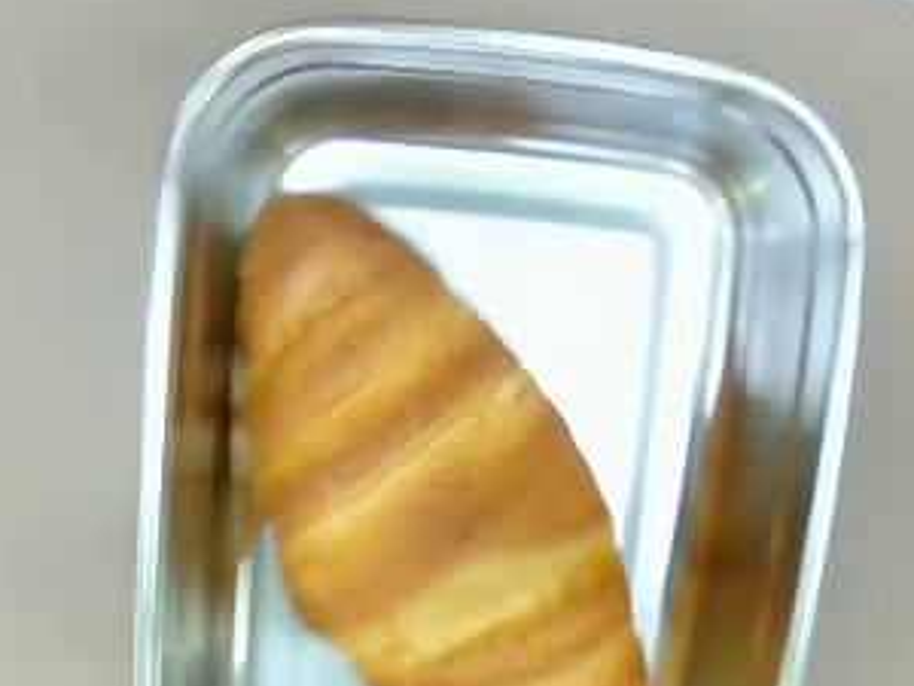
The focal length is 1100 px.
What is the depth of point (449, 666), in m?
0.21
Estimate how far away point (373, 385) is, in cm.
21.0
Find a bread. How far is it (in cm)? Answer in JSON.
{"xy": [440, 483], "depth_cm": 20.5}
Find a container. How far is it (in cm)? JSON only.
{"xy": [187, 501], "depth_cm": 21.6}
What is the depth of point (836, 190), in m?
0.18
